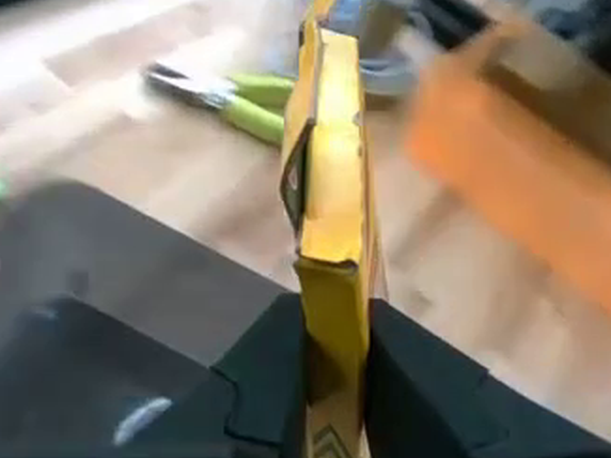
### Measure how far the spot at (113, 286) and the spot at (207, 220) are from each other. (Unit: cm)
9.2 centimeters

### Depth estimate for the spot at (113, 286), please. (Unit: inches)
11.7 inches

